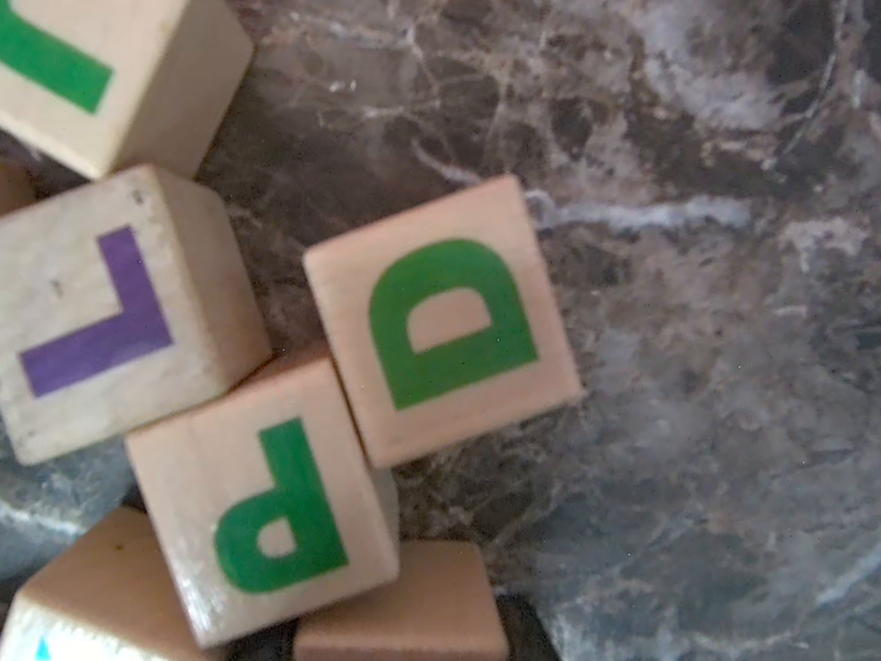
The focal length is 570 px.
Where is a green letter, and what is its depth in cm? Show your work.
Location: (296, 504)
Edges: (216, 527), (324, 491)
Apparent size = sqrt((324 - 216)**2 + (527 - 491)**2) = 114 px
True size ~ 1.5 cm
Depth = focal length * true size / apparent size = 570 * 1.5 / 114 = 7.5 cm
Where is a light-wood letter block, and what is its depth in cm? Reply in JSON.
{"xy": [81, 35], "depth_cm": 7.3}
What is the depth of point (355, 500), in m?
0.076
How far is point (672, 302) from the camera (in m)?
0.105
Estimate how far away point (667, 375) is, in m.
0.105
